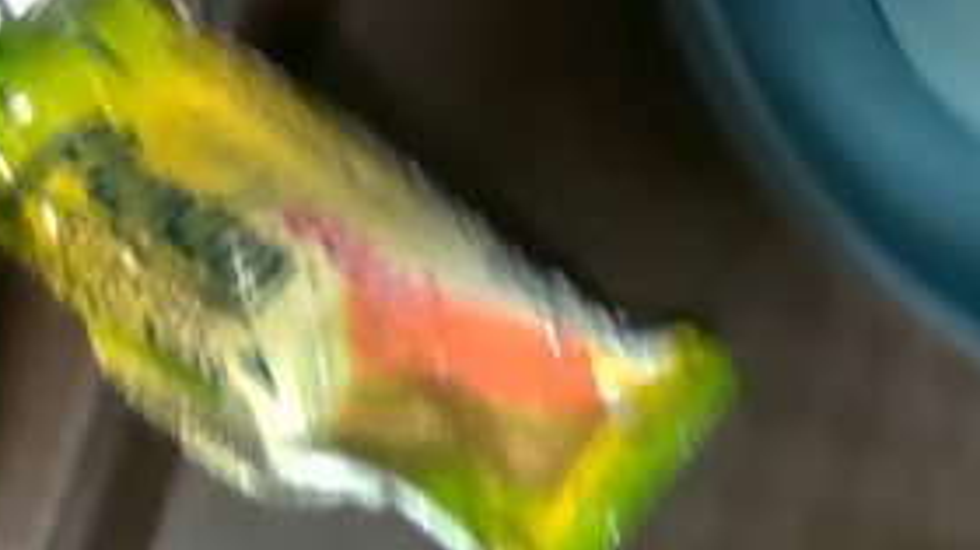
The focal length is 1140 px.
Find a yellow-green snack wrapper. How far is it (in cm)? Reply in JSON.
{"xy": [362, 359], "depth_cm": 17.9}
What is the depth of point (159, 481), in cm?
18.9
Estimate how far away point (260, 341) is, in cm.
17.1
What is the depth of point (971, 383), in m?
0.222
